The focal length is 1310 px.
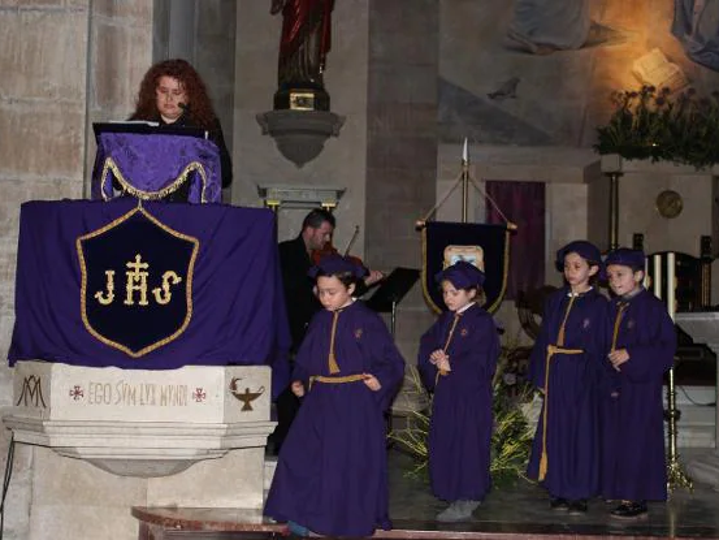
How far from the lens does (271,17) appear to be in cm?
1664

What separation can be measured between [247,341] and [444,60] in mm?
11355

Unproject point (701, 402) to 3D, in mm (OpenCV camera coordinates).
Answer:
(3277, 1271, 12540)

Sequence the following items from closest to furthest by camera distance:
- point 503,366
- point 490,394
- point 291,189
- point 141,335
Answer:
1. point 141,335
2. point 490,394
3. point 503,366
4. point 291,189

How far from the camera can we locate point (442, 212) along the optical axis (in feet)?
56.3

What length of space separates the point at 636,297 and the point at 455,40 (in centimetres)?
986

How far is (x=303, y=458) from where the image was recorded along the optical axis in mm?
6882

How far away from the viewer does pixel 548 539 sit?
6944 millimetres

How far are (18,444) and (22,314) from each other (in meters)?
0.96

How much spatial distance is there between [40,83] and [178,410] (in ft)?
7.09

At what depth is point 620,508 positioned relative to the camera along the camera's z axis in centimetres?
782

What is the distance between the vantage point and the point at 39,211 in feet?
22.0

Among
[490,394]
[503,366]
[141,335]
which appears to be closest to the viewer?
[141,335]

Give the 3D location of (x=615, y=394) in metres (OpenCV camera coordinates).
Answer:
(1.61, 0.78, 8.20)

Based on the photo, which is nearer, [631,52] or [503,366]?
[503,366]

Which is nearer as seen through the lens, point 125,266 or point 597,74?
point 125,266

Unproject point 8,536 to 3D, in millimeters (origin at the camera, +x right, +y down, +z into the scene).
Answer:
(-1951, 1481, 7308)

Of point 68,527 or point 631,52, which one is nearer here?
point 68,527

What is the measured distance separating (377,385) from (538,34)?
11.6 m

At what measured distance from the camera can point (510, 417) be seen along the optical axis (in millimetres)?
9194

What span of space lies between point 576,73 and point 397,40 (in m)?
2.73

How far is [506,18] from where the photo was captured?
57.6 ft

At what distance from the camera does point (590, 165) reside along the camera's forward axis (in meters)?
17.5
